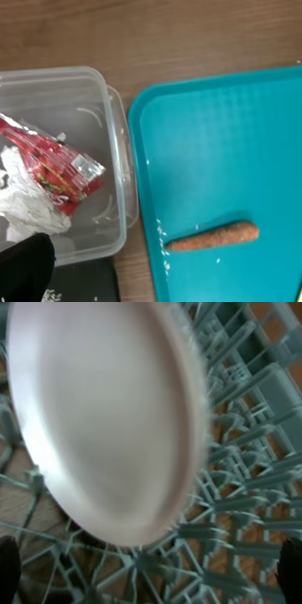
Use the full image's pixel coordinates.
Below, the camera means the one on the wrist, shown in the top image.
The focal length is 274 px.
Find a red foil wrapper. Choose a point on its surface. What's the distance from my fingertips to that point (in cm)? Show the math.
Where the fingertips would meet: at (183, 249), depth ~ 9.5 cm
Red foil wrapper: at (53, 171), depth ~ 32.0 cm
Ahead = object depth - fingertip depth = 32.0 - 9.5 = 22.5 cm
Right of the fingertips ~ -15.6 cm
Down from the fingertips ~ -1.1 cm
Distance = sqrt(ahead**2 + right**2 + down**2) = sqrt(22.5**2 + (-15.6)**2 + (-1.1)**2) = 27.4 cm
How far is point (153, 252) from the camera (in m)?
0.36
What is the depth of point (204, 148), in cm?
38.1
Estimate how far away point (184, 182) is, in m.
0.38
